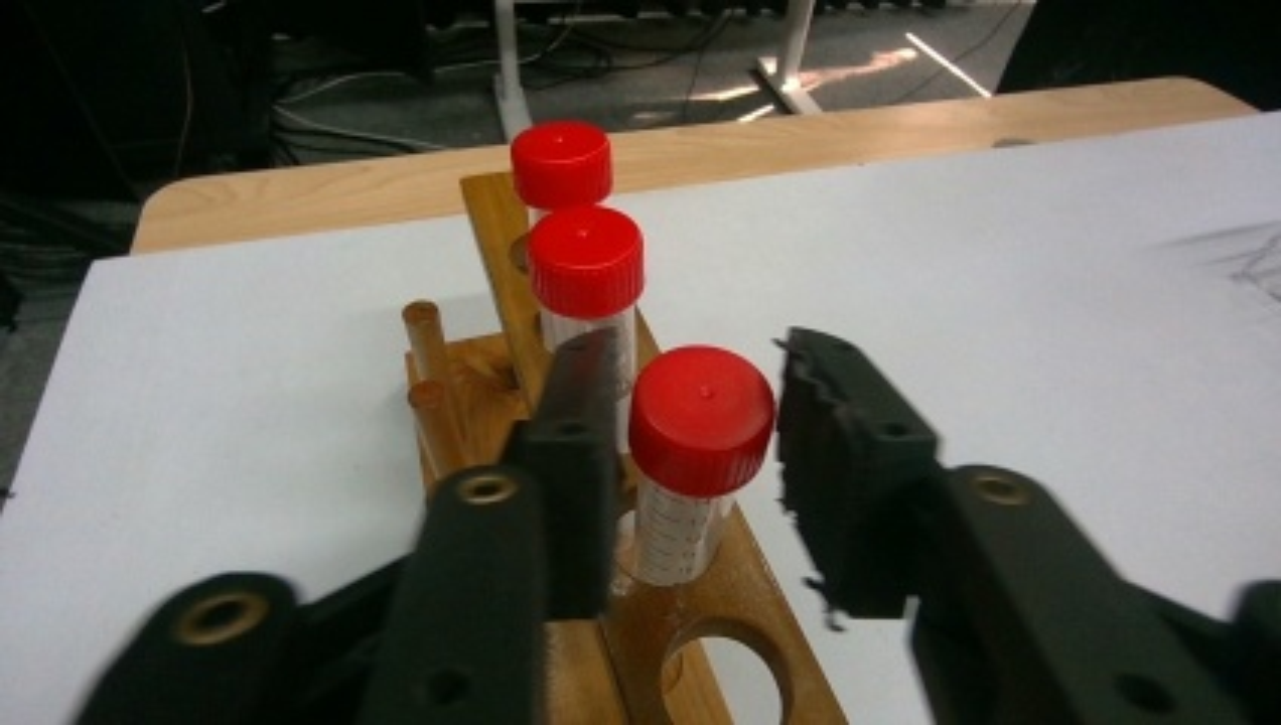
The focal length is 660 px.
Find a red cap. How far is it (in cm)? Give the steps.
Position in the image: (699, 430)
Edges: (700, 348), (700, 496)
Apparent size = 496 − 348 = 148 px
True size ≈ 2.0 cm
Depth = focal length × true size / apparent size = 660 × 2.0 / 148 = 8.9 cm
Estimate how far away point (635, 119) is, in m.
1.625
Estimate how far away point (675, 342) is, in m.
0.283
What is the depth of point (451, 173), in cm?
39.3
